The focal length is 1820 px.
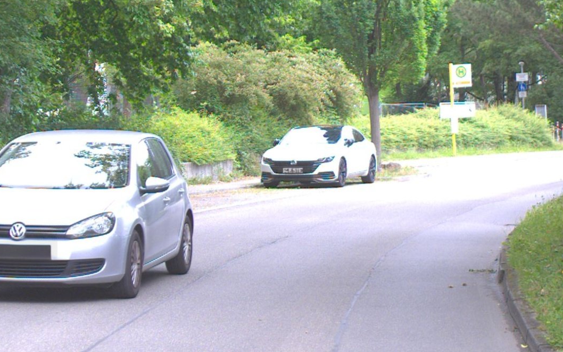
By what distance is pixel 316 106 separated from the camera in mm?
51679

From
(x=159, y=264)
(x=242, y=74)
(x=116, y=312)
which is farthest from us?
(x=242, y=74)

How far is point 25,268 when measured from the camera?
52.4 ft

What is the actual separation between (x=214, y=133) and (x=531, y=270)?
26.1m

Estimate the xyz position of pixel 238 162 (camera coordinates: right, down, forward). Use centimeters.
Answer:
(-103, -31, 4382)

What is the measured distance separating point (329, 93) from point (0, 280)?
35.8 meters

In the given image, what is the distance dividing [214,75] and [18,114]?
11125 mm

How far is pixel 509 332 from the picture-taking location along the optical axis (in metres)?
14.1

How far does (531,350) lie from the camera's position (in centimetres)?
1300

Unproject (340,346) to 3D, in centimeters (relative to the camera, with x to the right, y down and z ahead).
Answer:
(42, 121, 1308)

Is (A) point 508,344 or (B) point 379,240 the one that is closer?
(A) point 508,344

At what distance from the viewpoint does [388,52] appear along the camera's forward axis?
48.1m

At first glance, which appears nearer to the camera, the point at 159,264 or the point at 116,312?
the point at 116,312

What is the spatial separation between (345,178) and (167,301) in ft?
81.8

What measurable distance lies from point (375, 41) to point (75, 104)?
350 inches

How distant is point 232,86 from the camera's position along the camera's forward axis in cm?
4845

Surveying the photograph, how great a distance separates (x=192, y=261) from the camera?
743 inches

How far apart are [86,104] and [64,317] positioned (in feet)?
94.1

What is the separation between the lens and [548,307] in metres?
14.3

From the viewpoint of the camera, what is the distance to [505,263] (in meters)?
20.4

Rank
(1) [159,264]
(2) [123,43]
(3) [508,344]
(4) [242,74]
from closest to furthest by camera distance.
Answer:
(3) [508,344] < (1) [159,264] < (2) [123,43] < (4) [242,74]

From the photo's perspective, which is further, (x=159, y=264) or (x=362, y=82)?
(x=362, y=82)

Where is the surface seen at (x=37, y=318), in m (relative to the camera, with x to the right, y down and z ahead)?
(-1.97, 1.15, 14.65)
